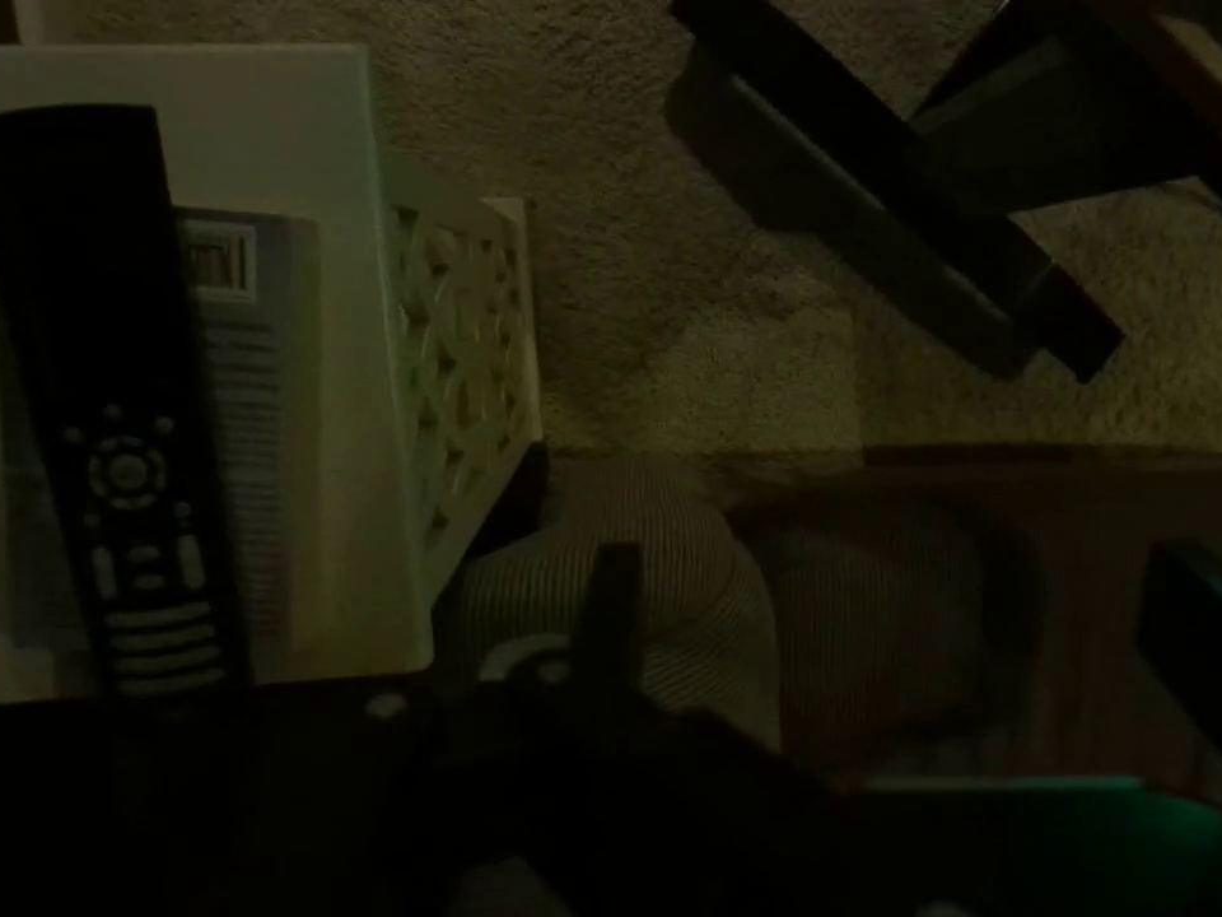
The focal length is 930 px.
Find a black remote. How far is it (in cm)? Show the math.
Position in the image: (70, 182)
Opposite edges: (54, 107), (172, 697)
Apparent span = √((172 - 54)² + (697 - 107)²) = 602 px
True span ≈ 20.9 cm
Depth = focal length · true span / apparent span = 930 · 20.9 / 602 = 32.3 cm
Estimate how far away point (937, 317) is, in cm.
112.8
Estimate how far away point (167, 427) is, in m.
0.331
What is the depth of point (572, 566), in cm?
60.5
